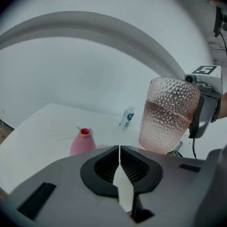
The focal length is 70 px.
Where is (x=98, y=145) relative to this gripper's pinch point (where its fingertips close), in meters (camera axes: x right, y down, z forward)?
(-0.088, 0.096, 0.184)

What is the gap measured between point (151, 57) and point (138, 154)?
0.802m

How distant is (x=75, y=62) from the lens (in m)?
0.423

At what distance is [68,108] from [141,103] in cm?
70.1

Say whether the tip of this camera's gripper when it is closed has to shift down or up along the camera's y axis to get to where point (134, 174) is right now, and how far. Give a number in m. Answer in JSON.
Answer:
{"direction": "down", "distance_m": 0.026}

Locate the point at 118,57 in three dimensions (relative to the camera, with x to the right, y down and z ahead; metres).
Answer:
(0.030, -0.467, 0.456)

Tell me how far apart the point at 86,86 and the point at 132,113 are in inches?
16.88

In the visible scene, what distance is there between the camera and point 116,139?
362mm

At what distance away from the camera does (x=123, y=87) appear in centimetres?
57.4

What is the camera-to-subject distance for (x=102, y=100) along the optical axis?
59.3 centimetres

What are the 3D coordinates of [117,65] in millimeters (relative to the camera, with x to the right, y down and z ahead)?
(29, -397, 489)

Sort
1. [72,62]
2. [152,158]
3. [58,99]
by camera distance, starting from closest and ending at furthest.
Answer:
[152,158] < [72,62] < [58,99]

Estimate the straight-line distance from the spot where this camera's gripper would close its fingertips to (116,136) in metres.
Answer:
0.295

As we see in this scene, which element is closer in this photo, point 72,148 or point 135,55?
point 72,148

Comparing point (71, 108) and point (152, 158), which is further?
point (71, 108)

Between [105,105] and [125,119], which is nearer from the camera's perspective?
[125,119]

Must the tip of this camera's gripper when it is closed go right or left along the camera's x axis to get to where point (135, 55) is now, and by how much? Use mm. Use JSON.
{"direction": "right", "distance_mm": 167}

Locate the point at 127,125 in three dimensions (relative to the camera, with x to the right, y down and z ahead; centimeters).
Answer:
(10.0, 8.9, 47.1)

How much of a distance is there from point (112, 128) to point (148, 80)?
1.885 feet

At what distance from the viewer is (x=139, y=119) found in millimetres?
767

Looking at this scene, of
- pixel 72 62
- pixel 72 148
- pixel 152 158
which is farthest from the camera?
pixel 72 62

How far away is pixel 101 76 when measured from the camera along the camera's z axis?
20.06 inches

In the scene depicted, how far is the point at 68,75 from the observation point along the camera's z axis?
0.454 meters

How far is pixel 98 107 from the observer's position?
2.023 feet

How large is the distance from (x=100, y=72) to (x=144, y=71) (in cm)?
40.7

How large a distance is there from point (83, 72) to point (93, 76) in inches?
3.63

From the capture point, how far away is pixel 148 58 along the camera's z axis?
1.584ft
